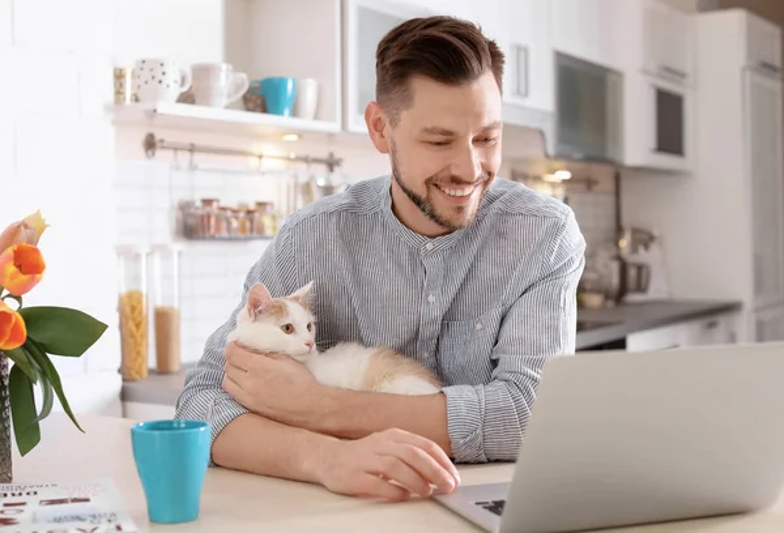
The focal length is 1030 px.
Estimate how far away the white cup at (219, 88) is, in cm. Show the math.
Opposite edges: (191, 85), (249, 85)
Real size: about 14.4 cm
Size in pixels = 249 - 191 = 58 px
Distance from the camera = focal length * real size / size in pixels = 1030 * 14.4 / 58 = 255.7 cm
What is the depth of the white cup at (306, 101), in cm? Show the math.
Opposite edges: (309, 78), (305, 119)
Real size: about 11.5 cm
Size in pixels = sqrt((309 - 305)^2 + (119 - 78)^2) = 41 px
Distance from the camera = focal length * real size / size in pixels = 1030 * 11.5 / 41 = 288.9 cm
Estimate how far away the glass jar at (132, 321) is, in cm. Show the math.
Opposite edges: (131, 244), (135, 380)
Real size: about 33.4 cm
Size in pixels = sqrt((135 - 131)^2 + (380 - 244)^2) = 136 px
Distance from the camera = focal length * real size / size in pixels = 1030 * 33.4 / 136 = 253.0 cm
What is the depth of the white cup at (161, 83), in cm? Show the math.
Opposite edges: (132, 80), (191, 80)
Real size: about 14.2 cm
Size in pixels = 191 - 132 = 59 px
Distance from the camera = focal length * real size / size in pixels = 1030 * 14.2 / 59 = 247.9 cm
